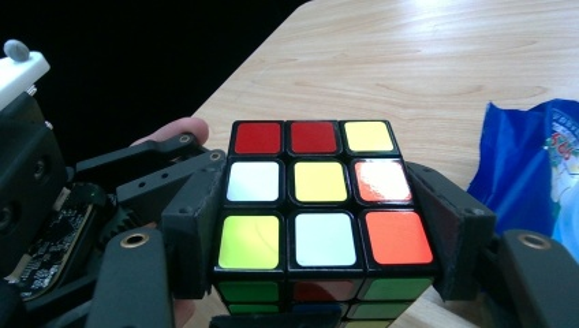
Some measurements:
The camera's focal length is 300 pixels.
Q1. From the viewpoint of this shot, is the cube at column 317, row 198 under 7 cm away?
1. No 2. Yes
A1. 1. No

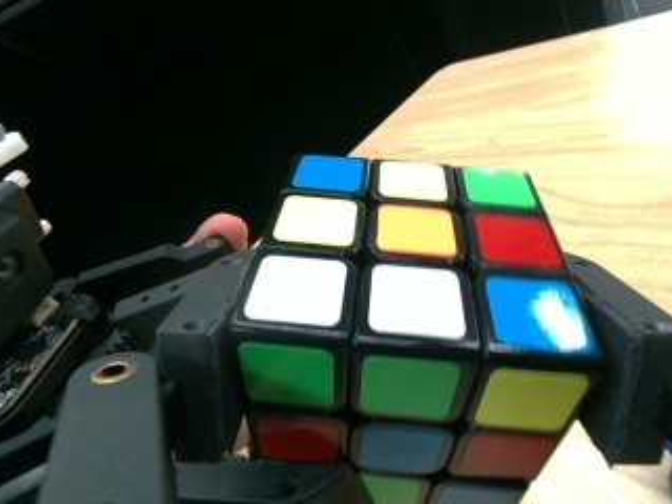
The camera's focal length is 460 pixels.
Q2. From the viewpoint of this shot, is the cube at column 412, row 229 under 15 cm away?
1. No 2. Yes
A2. 2. Yes

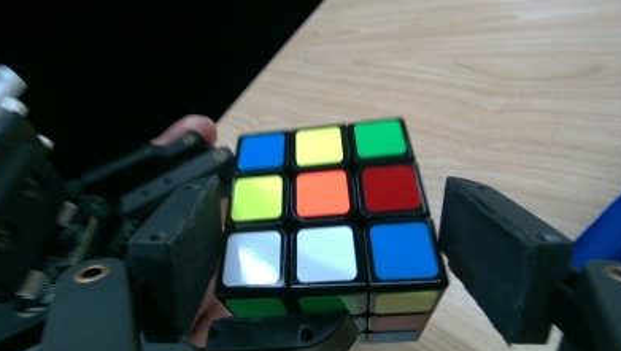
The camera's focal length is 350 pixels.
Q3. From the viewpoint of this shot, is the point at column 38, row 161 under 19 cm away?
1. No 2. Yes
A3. 2. Yes

